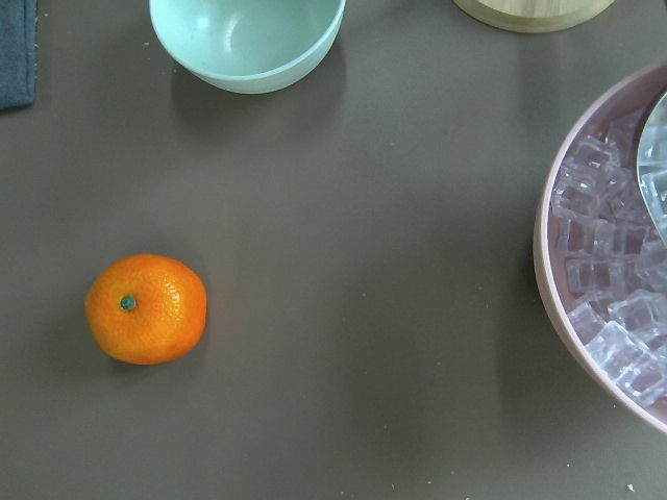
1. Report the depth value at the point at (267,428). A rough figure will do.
13in.
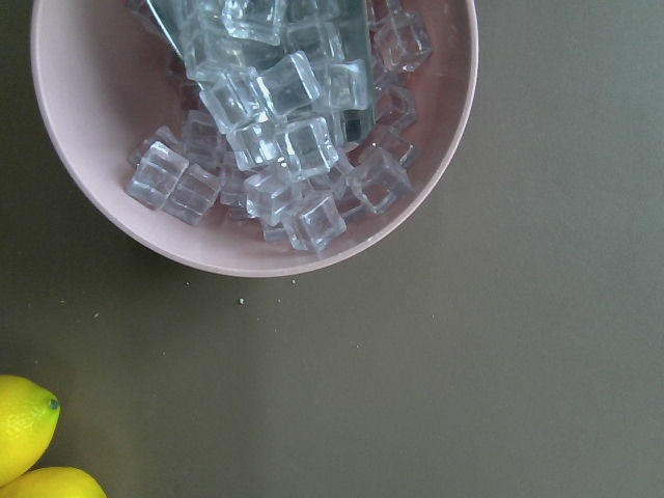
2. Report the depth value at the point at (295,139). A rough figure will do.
9in.
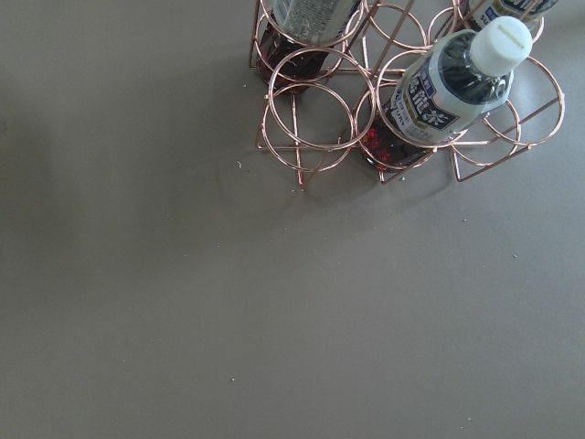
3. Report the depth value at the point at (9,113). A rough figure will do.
16in.
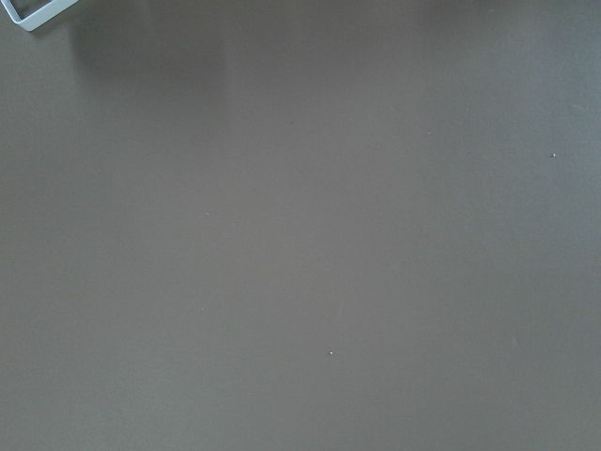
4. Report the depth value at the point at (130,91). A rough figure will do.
14in.
